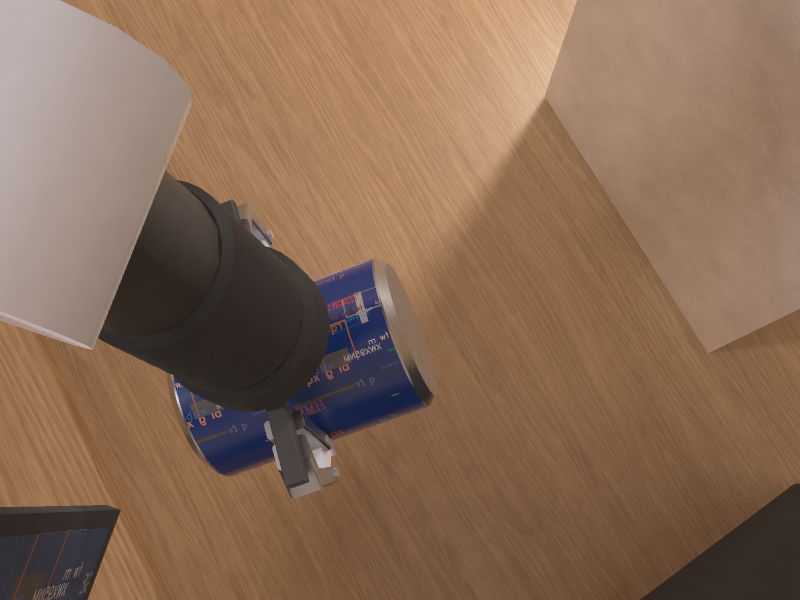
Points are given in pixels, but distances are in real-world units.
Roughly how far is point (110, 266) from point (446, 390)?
1.225 m

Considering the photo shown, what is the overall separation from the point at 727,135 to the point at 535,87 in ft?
1.728

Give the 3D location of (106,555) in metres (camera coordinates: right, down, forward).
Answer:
(-0.183, 0.159, 0.624)

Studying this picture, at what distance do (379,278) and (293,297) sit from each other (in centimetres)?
7.6

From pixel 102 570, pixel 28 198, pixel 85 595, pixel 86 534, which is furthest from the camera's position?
pixel 102 570

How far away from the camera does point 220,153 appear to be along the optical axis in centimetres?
153.7

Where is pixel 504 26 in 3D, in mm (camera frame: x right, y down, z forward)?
(164, -429, 1574)

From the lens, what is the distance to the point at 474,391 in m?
1.463

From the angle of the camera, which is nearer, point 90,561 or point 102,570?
point 90,561

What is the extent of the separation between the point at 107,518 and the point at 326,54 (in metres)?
1.166

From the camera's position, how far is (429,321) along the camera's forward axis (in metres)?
1.484

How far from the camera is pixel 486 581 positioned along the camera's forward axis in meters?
1.411

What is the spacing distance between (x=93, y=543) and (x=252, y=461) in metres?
0.104

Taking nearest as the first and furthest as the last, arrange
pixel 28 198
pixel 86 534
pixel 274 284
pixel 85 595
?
pixel 28 198 < pixel 274 284 < pixel 86 534 < pixel 85 595

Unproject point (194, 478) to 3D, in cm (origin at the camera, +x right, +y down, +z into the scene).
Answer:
(-29.5, 25.7, 144.2)

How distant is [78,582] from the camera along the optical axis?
49.6cm

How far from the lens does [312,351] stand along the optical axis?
395mm

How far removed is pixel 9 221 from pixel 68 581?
0.983ft

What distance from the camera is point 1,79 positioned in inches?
9.19

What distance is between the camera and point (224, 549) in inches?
56.00

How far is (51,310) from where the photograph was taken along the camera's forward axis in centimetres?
23.9

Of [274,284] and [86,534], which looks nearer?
[274,284]

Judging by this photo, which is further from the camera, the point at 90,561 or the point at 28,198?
the point at 90,561
